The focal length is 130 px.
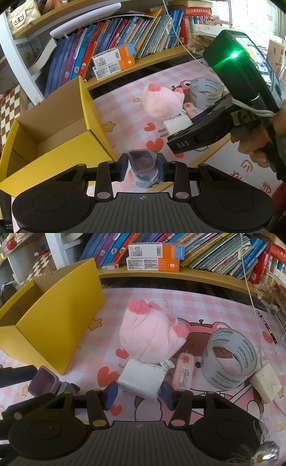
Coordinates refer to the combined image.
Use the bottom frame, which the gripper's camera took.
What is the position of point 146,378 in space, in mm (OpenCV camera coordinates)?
(8, 27, 139)

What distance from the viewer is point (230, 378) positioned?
134 mm

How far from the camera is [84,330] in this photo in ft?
0.816

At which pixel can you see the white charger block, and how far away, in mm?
(141, 380), 139 mm

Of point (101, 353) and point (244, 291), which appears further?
point (244, 291)

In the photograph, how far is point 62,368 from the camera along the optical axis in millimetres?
195

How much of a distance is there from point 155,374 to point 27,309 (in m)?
0.402

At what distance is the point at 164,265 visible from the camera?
0.977 ft

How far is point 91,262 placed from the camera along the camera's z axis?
0.217 m

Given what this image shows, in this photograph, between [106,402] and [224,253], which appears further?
[224,253]

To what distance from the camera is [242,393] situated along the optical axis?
0.149 meters

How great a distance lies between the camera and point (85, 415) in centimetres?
15.2

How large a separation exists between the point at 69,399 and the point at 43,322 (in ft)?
0.430

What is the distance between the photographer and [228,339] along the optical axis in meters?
0.179

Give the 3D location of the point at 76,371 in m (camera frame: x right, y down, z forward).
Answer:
(-0.101, 0.030, 0.200)

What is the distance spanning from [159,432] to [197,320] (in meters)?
0.244

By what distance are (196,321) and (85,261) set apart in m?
0.268

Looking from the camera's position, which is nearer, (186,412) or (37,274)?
(186,412)
